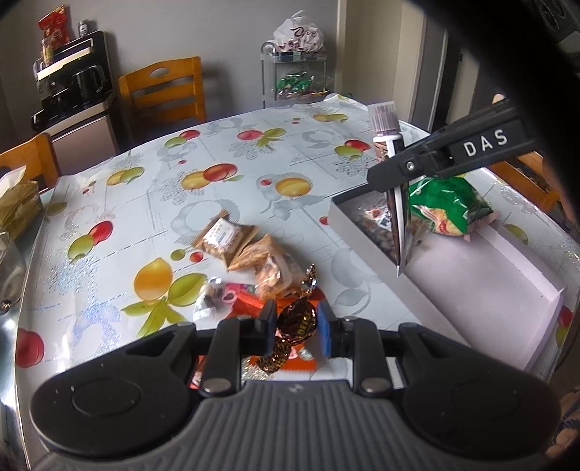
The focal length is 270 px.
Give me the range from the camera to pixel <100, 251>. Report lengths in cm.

31.7 cm

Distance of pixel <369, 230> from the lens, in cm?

31.1 cm

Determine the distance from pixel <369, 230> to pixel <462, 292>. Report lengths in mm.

138 mm

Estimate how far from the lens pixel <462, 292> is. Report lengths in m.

0.269 m

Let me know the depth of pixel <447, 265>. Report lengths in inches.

11.7 in

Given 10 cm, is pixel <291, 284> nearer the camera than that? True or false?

false

